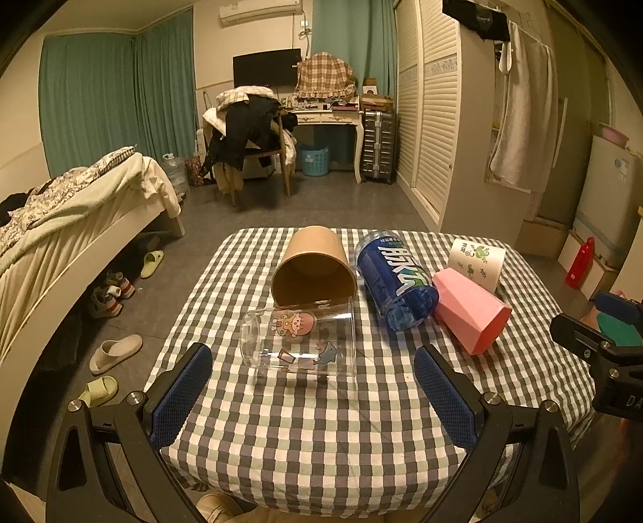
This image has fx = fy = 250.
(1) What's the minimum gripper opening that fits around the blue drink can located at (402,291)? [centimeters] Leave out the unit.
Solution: 6.1
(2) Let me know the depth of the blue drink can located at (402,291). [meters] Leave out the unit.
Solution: 0.223
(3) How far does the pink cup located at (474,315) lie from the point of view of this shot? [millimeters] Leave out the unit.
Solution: 207
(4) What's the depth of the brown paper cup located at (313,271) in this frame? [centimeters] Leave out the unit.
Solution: 30.9
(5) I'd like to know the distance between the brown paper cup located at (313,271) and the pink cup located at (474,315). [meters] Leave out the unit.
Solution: 0.195
